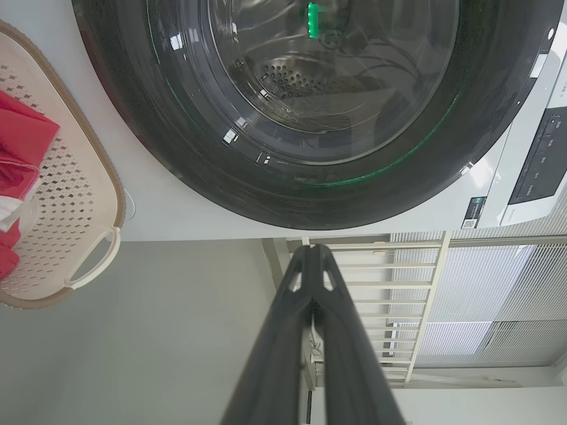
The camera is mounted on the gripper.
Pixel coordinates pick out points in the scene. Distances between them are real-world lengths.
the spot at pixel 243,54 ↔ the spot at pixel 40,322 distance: 53.0 cm
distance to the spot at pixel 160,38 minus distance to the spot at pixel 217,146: -7.6 cm
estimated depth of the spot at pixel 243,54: 36.3 cm
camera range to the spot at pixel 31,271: 42.4 cm
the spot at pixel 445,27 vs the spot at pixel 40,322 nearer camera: the spot at pixel 445,27
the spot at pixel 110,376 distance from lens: 64.5 cm
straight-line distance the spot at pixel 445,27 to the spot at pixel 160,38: 30.7 cm
